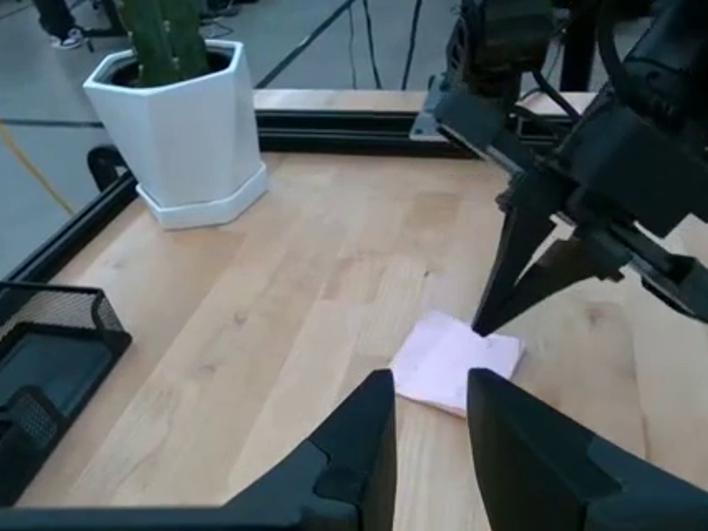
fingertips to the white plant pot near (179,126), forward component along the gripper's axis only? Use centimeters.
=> 37.4 cm
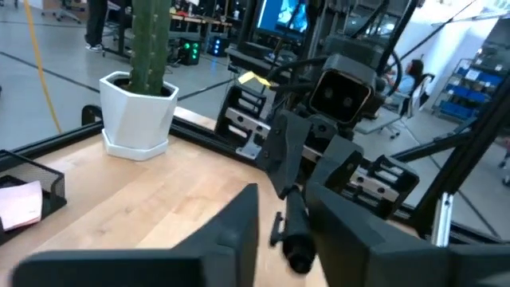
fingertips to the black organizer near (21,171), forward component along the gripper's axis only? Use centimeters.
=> 23.8 cm
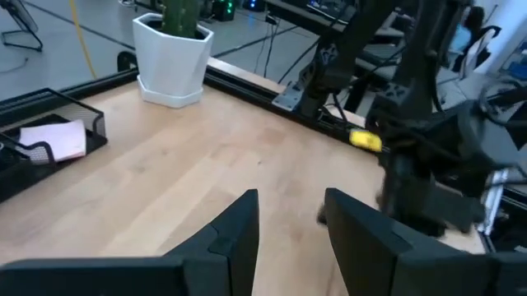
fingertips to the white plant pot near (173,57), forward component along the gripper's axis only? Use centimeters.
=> 39.4 cm
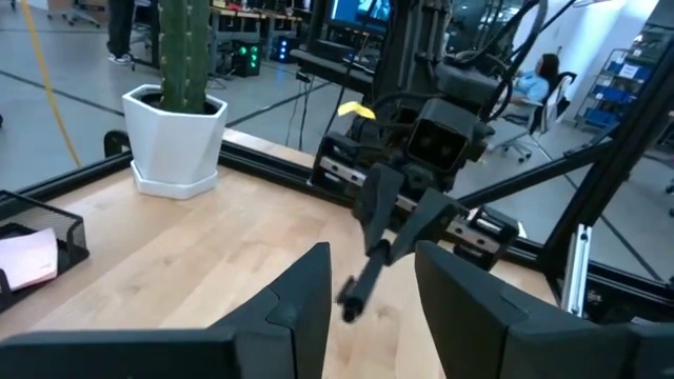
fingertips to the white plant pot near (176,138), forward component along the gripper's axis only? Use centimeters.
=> 37.3 cm
